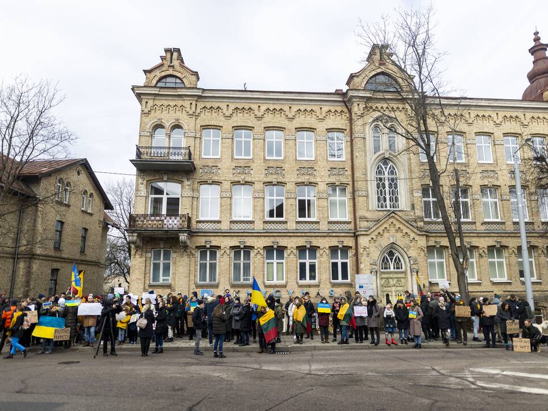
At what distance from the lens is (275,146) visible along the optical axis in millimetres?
23515

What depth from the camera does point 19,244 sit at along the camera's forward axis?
22892 millimetres

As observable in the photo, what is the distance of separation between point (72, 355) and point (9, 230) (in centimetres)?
1428

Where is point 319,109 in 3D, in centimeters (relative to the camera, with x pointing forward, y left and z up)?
(2385, -284, 591)

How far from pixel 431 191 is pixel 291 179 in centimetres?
859

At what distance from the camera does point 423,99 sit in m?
17.6

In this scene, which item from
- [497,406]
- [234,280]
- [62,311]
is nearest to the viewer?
[497,406]

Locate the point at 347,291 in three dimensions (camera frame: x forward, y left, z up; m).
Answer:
(16.68, -3.20, -3.73)

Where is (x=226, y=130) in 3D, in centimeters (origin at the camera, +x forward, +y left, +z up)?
(2320, 286, 451)

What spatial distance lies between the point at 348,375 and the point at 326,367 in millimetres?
1132

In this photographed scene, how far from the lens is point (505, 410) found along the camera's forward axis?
5.90 metres

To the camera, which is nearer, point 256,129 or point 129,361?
point 129,361

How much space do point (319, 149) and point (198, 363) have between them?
625 inches

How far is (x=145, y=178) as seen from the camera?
2210cm

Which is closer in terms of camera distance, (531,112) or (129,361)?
(129,361)

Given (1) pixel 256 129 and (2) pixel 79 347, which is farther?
(1) pixel 256 129

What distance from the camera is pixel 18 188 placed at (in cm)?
2267

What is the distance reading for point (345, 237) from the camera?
73.6 feet

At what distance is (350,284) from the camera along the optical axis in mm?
21909

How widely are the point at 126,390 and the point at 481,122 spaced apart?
25.1 m

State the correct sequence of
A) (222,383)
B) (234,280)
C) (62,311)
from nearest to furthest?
(222,383) → (62,311) → (234,280)

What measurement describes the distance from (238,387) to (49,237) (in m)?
22.0

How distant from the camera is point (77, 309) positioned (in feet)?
43.8
